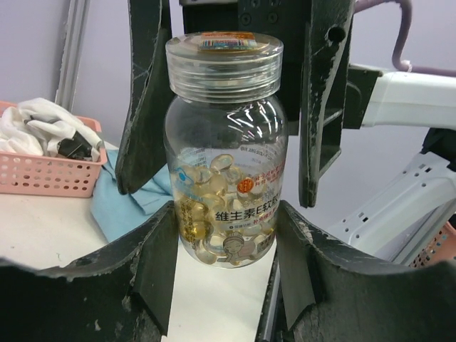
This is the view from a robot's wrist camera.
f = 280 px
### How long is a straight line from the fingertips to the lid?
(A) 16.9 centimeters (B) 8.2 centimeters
B

